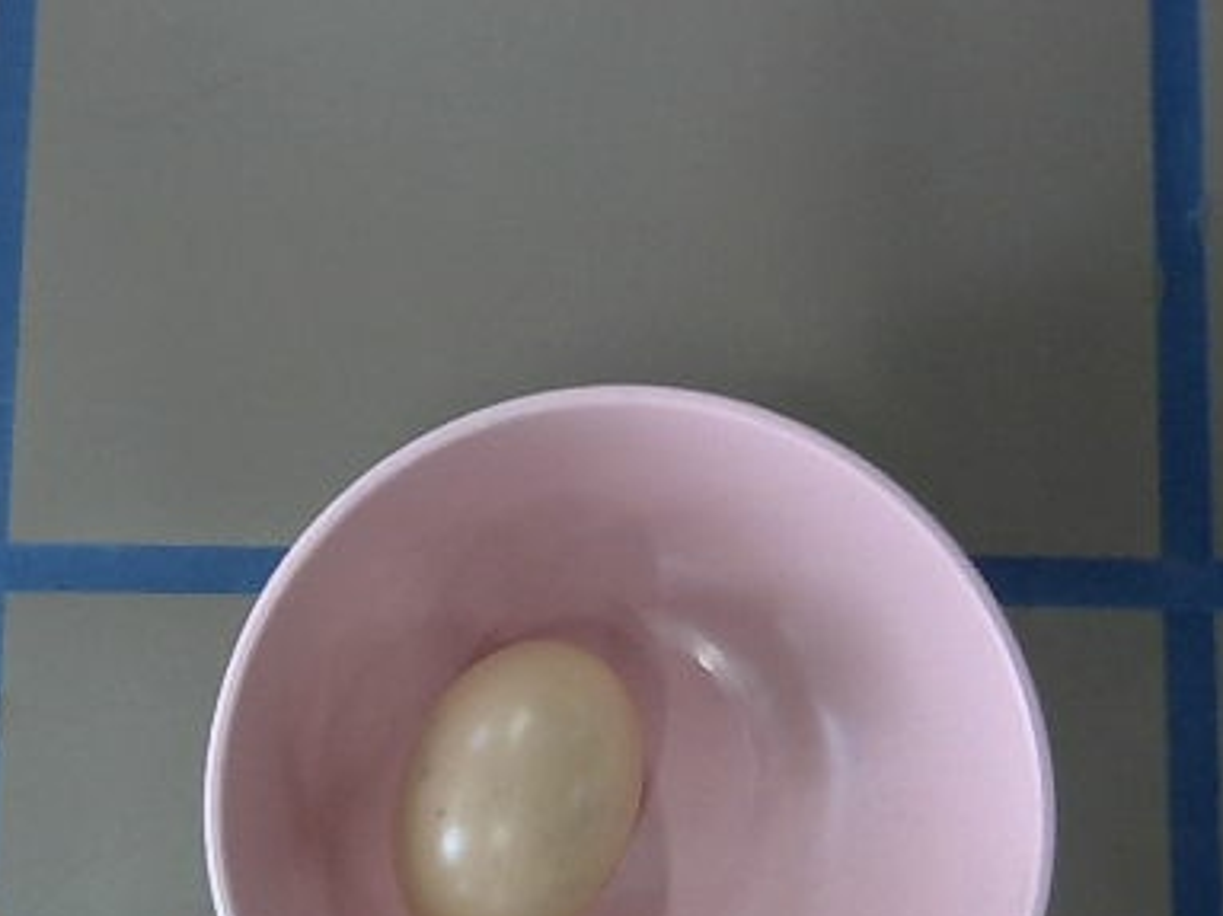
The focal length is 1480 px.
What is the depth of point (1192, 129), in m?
0.293
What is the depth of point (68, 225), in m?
0.305
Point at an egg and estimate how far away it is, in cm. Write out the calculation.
Location: (525, 767)
Endpoints: (409, 766), (627, 839)
Apparent size = sqrt((627 - 409)^2 + (839 - 766)^2) = 230 px
Physical size ≈ 4.2 cm
Distance = focal length * physical size / apparent size = 1480 * 4.2 / 230 = 27.0 cm
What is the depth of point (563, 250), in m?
0.299
